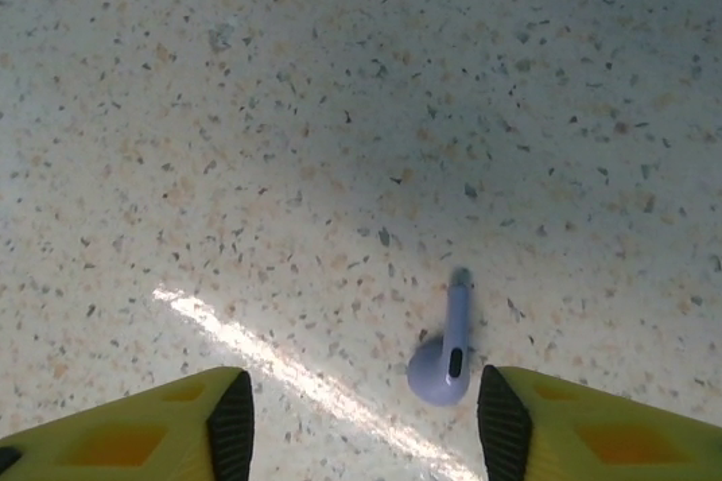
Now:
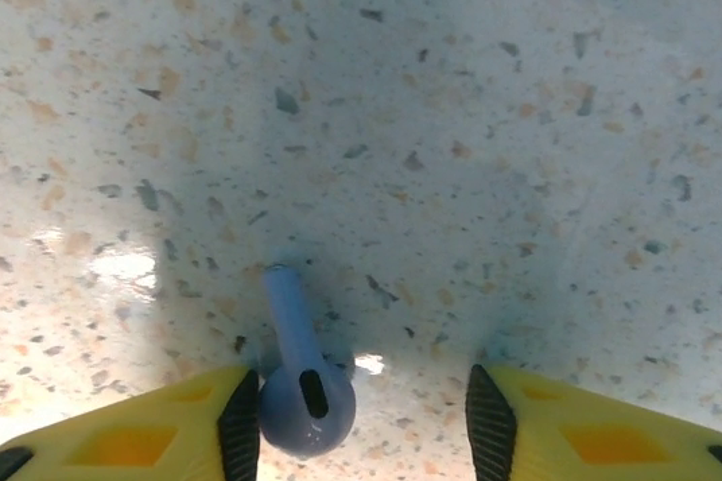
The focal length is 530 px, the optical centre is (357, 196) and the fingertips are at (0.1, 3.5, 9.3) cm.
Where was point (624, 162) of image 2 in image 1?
[675, 242]
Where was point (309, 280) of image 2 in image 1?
[471, 298]
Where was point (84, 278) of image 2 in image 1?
[338, 282]
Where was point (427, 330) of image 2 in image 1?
[543, 340]
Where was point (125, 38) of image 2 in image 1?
[387, 151]
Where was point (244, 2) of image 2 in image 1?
[454, 136]
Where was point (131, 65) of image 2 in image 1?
[388, 165]
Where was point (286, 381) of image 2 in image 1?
[440, 356]
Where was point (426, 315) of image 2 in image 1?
[542, 329]
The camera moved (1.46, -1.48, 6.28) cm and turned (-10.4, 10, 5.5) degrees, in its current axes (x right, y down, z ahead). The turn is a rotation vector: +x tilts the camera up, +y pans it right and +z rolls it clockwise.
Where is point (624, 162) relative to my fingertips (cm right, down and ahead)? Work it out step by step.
In image 1: (675, 242)
Lens distortion: small
Without the rotation = (675, 242) rotated by (10.4, -10, -5.5) degrees = (560, 121)
Parallax in x = 560 − 624 = -64 px
Pixels from centre = 560 − 357 = 203 px
Depth = (focal length × move right − pixels from centre × move ahead) / parallax = (530 × 1.46 − 203 × 6.28) / (-64) = (773.8 − 1274.84) / (-64) = -501.04 / (-64) = 7.8 cm
Right of the camera = (x − centre x) × depth / focal length = (624 − 357) × 7.8 / 530 = 3.9 cm
Down from the camera = (y − centre y) × depth / focal length = (162 − 196) × 7.8 / 530 = -0.5 cm
From the fingertips = (right, down, depth) − fingertips = (3.9, -0.5, 7.8) − (0.1, 3.5, 9.3) = (3.8, -4.0, -1.5) cm
If I closed now, would that point be between the fingertips? no
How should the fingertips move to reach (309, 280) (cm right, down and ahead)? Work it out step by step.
In image 1: (471, 298)
Lens distortion: small
Without the rotation = (471, 298) rotated by (10.4, -10, -5.5) degrees = (380, 193)
Parallax in y = 193 − 280 = -87 px
Pixels from centre = 193 − 196 = -3 px
Depth = (focal length × move down − pixels from centre × move ahead) / parallax = (530 × (-1.48) − (-3) × 6.28) / (-87) = (-784.4 − (-18.84)) / (-87) = -765.56 / (-87) = 8.8 cm
Right of the camera = (x − centre x) × depth / focal length = (309 − 357) × 8.8 / 530 = -0.8 cm
Down from the camera = (y − centre y) × depth / focal length = (280 − 196) × 8.8 / 530 = 1.4 cm
From the fingertips = (right, down, depth) − fingertips = (-0.8, 1.4, 8.8) − (0.1, 3.5, 9.3) = (-0.9, -2.1, -0.5) cm
If I closed now, would that point be between the fingertips? no
